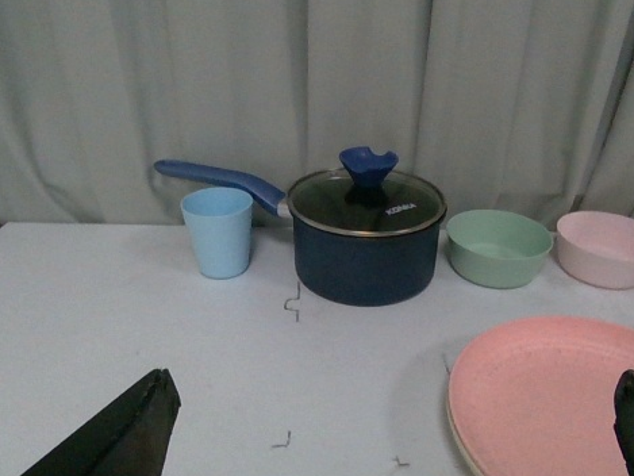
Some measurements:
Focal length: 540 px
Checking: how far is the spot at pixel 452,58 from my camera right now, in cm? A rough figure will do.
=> 56
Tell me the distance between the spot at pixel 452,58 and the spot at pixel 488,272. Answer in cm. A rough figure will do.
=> 23
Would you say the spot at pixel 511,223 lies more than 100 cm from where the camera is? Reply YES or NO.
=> NO
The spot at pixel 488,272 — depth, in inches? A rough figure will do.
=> 23
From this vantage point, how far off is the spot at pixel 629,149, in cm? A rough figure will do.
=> 62
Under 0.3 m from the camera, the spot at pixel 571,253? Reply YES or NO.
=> NO
